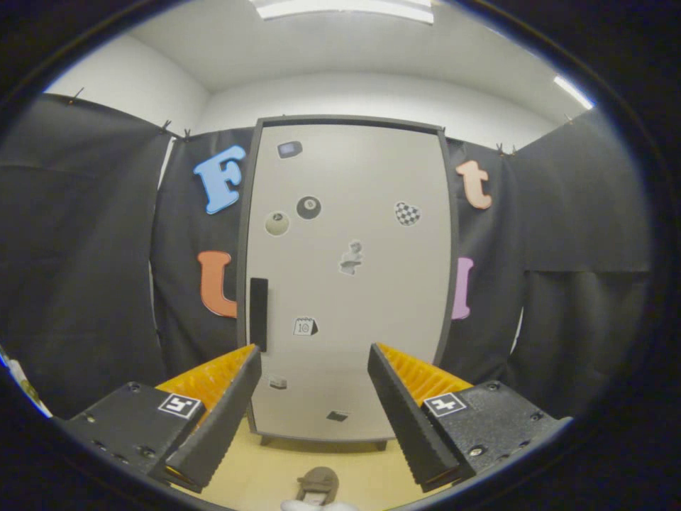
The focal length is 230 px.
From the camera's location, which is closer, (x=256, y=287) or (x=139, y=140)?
(x=256, y=287)

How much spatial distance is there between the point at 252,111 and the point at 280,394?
5.237 ft

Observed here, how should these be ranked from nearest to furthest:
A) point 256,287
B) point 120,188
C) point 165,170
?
1. point 256,287
2. point 120,188
3. point 165,170

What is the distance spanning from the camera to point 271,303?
14.53 inches

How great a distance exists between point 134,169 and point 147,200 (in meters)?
0.204

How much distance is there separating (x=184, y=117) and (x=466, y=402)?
5.904 feet

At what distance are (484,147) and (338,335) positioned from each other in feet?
4.229

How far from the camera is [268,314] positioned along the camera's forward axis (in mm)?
368

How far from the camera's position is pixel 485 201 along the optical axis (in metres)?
0.928

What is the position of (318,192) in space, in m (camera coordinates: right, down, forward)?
(-0.036, -0.123, 0.381)

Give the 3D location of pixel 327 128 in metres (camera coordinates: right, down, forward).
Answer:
(-0.017, -0.284, 0.392)

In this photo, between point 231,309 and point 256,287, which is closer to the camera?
point 256,287

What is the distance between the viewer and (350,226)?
0.379 metres

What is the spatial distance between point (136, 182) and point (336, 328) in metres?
1.138

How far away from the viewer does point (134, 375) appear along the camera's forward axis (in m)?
0.627

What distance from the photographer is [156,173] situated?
829mm

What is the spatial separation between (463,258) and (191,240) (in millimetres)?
1201

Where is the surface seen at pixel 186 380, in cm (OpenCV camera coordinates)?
(-7.3, 7.0, 7.9)

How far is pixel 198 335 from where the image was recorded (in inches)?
32.36

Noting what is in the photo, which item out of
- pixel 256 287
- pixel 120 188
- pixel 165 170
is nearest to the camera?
pixel 256 287

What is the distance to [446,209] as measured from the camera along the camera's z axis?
38.4 centimetres

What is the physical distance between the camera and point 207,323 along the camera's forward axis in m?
0.830
